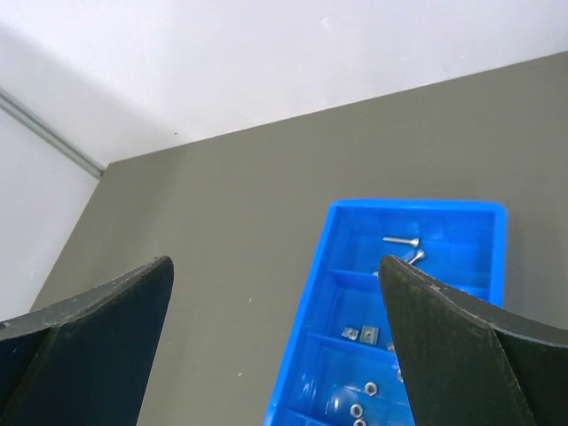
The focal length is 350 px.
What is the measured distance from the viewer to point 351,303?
1.503 feet

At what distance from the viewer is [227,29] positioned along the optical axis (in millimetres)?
601

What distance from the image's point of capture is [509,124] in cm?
50.3

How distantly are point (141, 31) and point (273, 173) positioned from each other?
35.6 centimetres

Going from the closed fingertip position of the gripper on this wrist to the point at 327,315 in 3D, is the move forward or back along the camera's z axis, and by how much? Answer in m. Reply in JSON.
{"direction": "forward", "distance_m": 0.296}

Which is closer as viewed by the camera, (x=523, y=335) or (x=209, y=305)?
(x=523, y=335)

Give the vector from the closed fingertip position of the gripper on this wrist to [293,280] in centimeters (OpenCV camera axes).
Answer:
(1.8, 7.5, 37.2)

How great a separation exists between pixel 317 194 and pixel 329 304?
20.9 cm

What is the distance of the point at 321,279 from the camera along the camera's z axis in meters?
0.424

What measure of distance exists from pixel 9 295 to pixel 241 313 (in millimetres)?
648

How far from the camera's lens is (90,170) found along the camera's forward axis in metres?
1.010

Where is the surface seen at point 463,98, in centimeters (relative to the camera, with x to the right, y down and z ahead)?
(29.6, -19.4, 56.7)

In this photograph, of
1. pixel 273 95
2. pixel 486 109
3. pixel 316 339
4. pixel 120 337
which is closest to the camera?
pixel 120 337

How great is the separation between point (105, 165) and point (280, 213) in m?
0.685

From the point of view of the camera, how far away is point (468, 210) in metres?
0.378

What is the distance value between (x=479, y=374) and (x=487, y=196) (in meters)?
0.451

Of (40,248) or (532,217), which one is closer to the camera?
(532,217)

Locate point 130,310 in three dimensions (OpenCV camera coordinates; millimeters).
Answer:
(-48, 30, 109)

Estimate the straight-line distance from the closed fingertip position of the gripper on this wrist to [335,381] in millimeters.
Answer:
327

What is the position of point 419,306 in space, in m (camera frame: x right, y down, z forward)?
(0.042, 0.028, 0.107)

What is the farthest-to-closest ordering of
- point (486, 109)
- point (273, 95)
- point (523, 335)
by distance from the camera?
point (273, 95) → point (486, 109) → point (523, 335)

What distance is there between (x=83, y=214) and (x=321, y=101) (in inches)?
26.70

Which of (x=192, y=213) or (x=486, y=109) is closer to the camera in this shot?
(x=486, y=109)

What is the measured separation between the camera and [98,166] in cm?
102.4

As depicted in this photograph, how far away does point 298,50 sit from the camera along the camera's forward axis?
2.008ft

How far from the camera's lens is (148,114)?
810mm

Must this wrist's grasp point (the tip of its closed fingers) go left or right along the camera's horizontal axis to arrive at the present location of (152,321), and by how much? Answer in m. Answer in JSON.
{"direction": "left", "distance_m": 0.044}
